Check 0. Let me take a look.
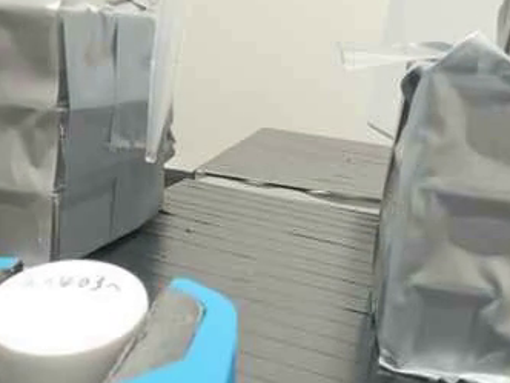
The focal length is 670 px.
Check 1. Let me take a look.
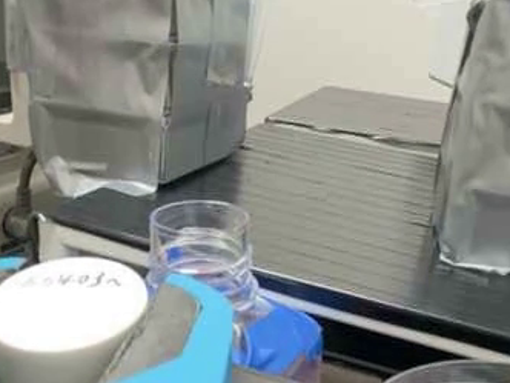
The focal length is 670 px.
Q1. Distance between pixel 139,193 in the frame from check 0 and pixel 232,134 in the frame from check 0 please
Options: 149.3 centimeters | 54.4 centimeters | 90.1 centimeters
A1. 90.1 centimeters

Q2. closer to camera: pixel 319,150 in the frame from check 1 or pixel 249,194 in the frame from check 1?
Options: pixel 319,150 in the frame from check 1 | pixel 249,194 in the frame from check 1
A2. pixel 249,194 in the frame from check 1

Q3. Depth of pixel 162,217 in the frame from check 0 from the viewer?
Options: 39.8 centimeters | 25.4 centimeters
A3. 39.8 centimeters

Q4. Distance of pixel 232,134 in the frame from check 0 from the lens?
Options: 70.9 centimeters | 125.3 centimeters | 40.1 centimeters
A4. 125.3 centimeters

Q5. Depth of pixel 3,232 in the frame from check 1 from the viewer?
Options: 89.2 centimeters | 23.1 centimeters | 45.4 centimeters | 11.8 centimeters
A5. 45.4 centimeters

